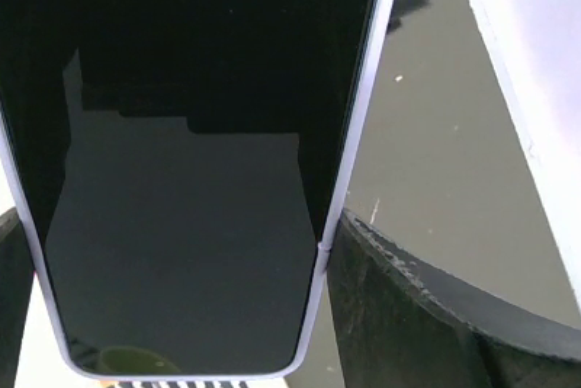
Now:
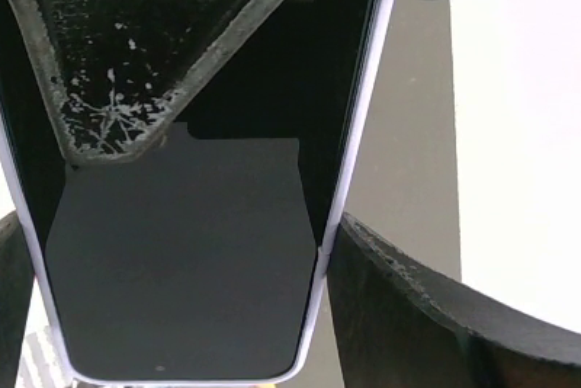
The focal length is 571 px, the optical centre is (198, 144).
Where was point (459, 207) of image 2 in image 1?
[566, 267]
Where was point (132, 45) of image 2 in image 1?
moved
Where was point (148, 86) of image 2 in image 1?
moved
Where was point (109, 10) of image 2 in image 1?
moved
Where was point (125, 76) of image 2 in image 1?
moved
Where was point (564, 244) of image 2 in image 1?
out of view
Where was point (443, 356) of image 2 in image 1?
on the gripper
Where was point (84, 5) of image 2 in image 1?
moved
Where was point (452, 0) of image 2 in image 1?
[488, 41]
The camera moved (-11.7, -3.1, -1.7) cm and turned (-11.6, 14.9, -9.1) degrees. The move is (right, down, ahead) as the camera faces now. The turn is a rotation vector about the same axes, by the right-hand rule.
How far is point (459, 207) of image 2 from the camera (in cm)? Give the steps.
Match in image 1: (566, 267)
Lens distortion: small
With the camera's turn undone = (566, 267) rotated by (11.6, -14.9, 9.1) degrees = (364, 180)
Shift in x = 364 − 459 = -95 px
Pixels from centre = 364 − 198 = 166 px
Depth = (focal length × move right − pixels from centre × move ahead) ÷ shift = (571 × (-11.7) − 166 × (-1.7)) ÷ (-95) = (-6680.7 − (-282.2)) ÷ (-95) = -6398.5 ÷ (-95) = 67.4 cm
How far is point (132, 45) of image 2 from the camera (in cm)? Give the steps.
Match in image 1: it moved, so can't triangulate
Depth by eye ≈ 7.9 cm
